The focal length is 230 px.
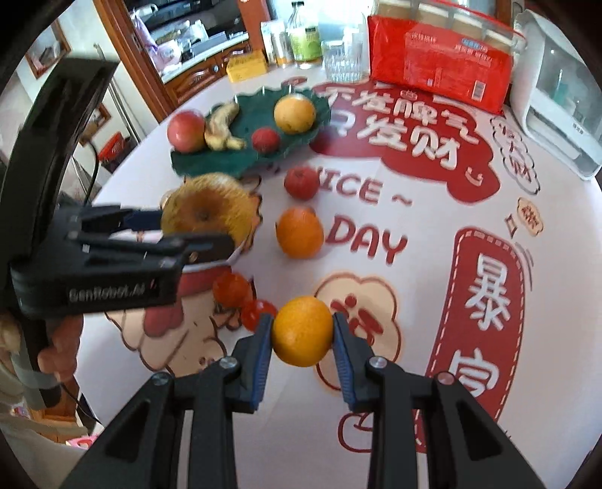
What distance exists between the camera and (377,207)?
8.29 inches

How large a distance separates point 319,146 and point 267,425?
11.78 inches

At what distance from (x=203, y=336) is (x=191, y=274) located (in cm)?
6.6

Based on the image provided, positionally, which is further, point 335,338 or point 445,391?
point 335,338

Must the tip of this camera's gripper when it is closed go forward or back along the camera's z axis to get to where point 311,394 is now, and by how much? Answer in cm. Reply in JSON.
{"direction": "forward", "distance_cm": 2.0}

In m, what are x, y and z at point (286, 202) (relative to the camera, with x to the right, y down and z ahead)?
(-0.016, -0.057, 0.230)

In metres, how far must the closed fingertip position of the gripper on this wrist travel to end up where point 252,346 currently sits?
0.044

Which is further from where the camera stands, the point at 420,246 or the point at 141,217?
the point at 420,246

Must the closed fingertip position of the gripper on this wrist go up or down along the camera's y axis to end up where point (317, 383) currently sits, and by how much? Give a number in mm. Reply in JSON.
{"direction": "down", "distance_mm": 56}

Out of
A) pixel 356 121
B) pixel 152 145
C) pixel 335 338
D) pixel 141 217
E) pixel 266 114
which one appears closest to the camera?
pixel 335 338

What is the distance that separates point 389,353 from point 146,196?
1.231 feet

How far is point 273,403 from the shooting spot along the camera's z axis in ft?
0.493

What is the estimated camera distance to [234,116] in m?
0.316

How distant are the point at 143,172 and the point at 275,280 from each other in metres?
0.349

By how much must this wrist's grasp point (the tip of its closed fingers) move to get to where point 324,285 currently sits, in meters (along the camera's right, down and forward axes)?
(0.017, -0.015, 0.057)

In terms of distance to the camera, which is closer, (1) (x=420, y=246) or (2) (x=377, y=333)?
(2) (x=377, y=333)

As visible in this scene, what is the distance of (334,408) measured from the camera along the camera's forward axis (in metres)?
0.142

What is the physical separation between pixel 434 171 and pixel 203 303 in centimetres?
28.5

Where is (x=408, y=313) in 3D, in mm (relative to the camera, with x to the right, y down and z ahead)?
(83, 43, 164)

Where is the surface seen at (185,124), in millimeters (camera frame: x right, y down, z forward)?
(-160, -184, 246)

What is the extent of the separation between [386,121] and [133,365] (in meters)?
0.446

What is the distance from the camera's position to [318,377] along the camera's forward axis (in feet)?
0.507

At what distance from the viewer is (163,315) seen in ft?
0.645

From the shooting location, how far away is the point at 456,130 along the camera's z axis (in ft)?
0.830

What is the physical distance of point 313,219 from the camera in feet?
0.578

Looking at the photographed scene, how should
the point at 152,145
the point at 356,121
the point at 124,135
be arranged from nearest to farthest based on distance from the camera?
the point at 356,121, the point at 152,145, the point at 124,135

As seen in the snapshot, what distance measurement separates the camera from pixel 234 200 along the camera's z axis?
0.494 feet
